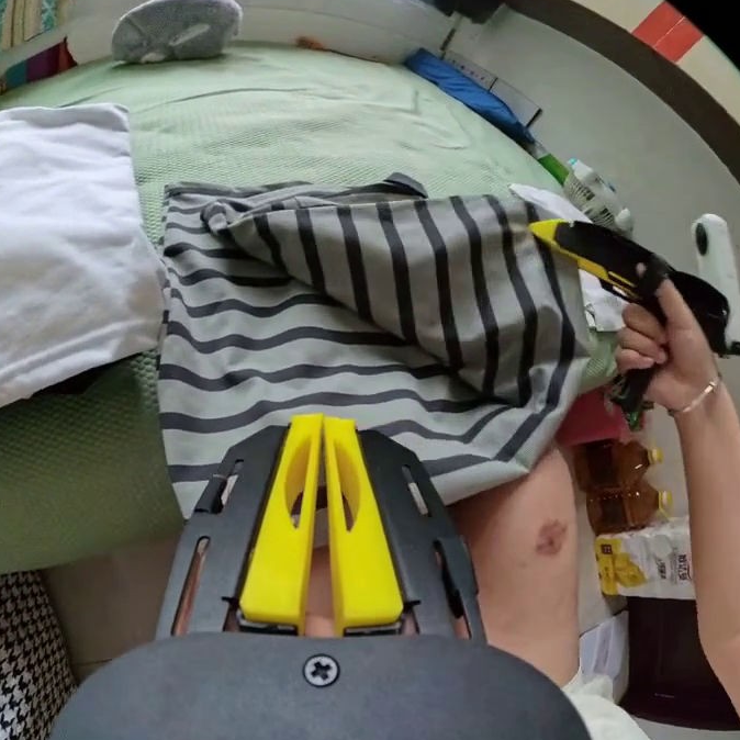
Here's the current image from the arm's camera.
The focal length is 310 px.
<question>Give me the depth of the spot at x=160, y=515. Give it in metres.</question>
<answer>0.23</answer>
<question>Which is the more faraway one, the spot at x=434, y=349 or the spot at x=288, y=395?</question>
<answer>spot at x=434, y=349</answer>
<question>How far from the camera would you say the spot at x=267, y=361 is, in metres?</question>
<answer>0.26</answer>
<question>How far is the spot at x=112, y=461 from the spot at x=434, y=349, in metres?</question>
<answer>0.32</answer>
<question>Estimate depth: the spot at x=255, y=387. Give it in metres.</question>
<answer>0.24</answer>
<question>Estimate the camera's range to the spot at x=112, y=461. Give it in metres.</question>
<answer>0.21</answer>
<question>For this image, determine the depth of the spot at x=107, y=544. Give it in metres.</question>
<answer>0.20</answer>
